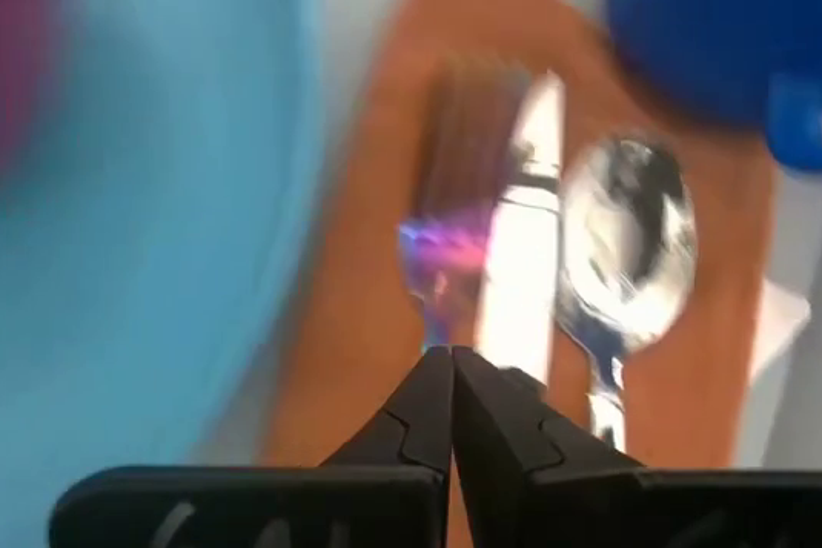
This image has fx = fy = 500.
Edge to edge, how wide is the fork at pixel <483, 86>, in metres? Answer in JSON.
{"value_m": 0.022}
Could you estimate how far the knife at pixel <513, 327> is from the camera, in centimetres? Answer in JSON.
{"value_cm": 13.0}
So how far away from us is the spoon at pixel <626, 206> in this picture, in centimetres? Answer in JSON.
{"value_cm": 13.5}
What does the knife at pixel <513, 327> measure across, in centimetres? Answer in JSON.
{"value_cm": 1.8}
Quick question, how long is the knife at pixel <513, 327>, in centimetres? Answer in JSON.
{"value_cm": 8.2}
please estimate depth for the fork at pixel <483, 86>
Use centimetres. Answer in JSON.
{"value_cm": 14.0}
